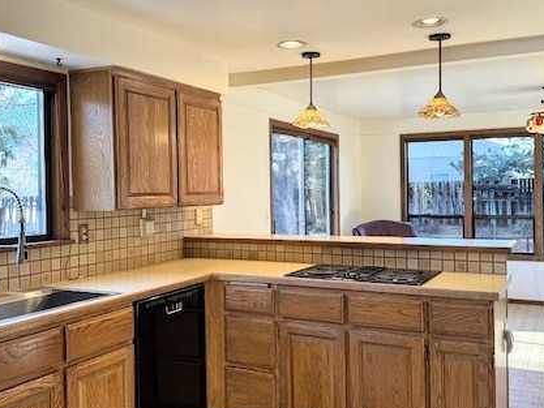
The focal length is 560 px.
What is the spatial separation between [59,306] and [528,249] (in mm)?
5910

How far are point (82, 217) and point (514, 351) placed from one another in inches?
145

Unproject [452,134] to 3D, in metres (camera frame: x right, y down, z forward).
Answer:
(2.31, -0.89, 7.30)

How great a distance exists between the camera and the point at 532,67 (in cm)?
428

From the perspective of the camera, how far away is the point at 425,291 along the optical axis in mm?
2708

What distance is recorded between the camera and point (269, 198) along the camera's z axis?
16.9 feet

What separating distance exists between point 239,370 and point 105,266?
3.27ft

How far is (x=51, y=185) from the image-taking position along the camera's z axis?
3109 mm

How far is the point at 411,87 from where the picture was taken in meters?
5.14

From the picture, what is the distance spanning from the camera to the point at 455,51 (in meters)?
3.69

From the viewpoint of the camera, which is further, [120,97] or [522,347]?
[522,347]

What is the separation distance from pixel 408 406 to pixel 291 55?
91.1 inches

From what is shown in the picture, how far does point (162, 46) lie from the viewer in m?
3.38

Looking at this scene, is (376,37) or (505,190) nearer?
(376,37)

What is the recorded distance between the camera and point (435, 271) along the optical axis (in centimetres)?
316

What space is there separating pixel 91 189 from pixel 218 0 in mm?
1228

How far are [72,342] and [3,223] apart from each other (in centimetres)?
85

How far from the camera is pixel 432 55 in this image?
377 centimetres

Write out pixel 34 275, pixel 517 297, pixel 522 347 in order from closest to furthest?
pixel 34 275, pixel 522 347, pixel 517 297

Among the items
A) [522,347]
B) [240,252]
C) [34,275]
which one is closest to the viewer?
[34,275]

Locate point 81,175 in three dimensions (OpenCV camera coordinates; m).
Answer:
(-1.06, -0.16, 3.11)

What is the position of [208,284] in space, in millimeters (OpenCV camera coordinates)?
(-369, 464, 3254)
